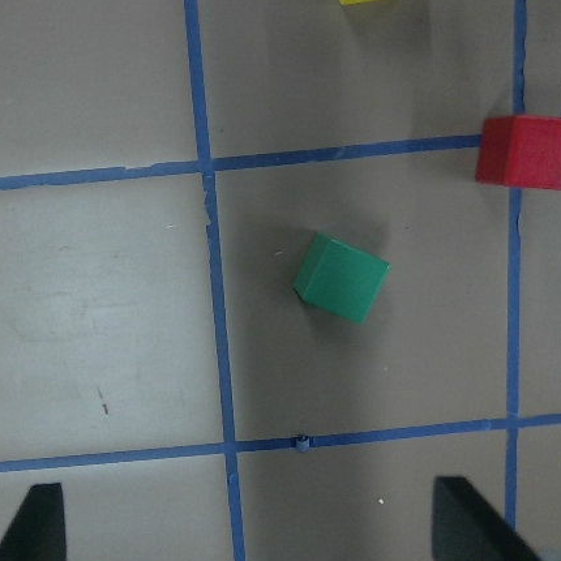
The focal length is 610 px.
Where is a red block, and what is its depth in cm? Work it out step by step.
Pixel: (527, 150)
Endpoints: (526, 186), (532, 116)
Apparent size = √((532 - 526)² + (186 - 116)²) = 70 px
Physical size ≈ 4.7 cm
Depth = focal length × physical size / apparent size = 610 × 4.7 / 70 = 41.0 cm
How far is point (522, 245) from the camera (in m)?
0.484
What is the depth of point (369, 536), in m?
0.541
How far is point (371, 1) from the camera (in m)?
0.442
